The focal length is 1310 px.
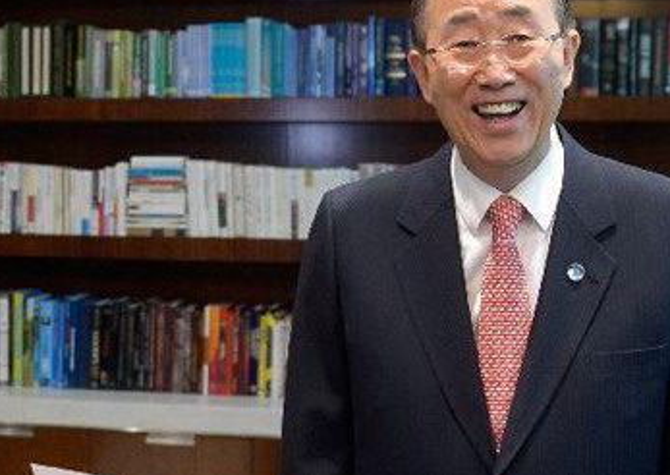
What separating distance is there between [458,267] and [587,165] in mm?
190

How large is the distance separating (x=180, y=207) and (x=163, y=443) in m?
0.69

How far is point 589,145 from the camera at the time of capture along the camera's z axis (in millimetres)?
3998

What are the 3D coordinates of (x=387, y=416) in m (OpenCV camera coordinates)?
(0.06, 0.19, 1.37)

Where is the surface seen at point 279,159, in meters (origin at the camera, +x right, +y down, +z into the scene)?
(-0.17, -0.24, 4.10)

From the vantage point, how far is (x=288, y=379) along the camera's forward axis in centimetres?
148

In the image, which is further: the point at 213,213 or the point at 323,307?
the point at 213,213

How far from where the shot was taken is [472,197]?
145 cm

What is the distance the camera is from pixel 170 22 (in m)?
4.15

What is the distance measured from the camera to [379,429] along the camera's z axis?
1383 mm

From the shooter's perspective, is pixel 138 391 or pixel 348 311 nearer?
pixel 348 311

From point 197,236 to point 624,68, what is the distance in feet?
4.27

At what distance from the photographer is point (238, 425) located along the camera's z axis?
363 centimetres

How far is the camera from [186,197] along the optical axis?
12.6ft

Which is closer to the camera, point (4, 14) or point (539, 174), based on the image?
point (539, 174)

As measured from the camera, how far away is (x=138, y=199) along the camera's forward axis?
3.86 metres

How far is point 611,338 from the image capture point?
133 centimetres

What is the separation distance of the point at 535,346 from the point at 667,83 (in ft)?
8.07

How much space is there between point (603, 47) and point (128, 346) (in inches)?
63.6

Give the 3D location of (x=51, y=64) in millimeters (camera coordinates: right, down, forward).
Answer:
(-840, -510, 3902)

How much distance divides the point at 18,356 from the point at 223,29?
45.3 inches
